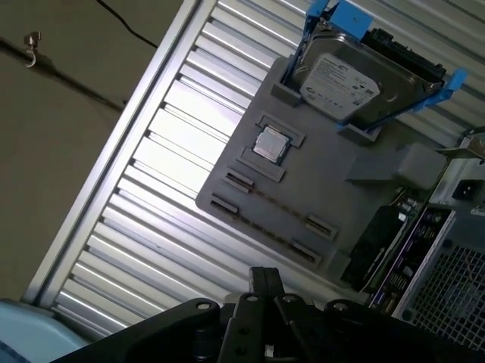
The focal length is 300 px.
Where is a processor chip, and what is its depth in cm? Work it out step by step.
Location: (271, 144)
Edge pixels: (257, 136), (284, 152)
Apparent size = √((284 - 257)² + (152 - 136)²) = 31 px
True size ≈ 3.6 cm
Depth = focal length · true size / apparent size = 300 · 3.6 / 31 = 34.8 cm
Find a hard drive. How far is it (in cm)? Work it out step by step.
Location: (361, 82)
Edge pixels: (305, 42), (410, 106)
Apparent size = √((410 - 305)² + (106 - 42)²) = 123 px
True size ≈ 10.1 cm
Depth = focal length · true size / apparent size = 300 · 10.1 / 123 = 24.6 cm
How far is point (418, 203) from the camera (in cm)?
28.6
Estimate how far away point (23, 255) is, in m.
1.101
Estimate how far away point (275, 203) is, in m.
0.354
